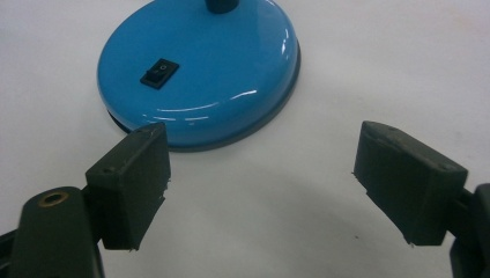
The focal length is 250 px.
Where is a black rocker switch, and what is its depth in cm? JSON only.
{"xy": [158, 73], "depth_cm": 15.2}
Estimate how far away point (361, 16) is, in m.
0.20
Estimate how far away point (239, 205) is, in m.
0.13
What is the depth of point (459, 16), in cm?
18.3
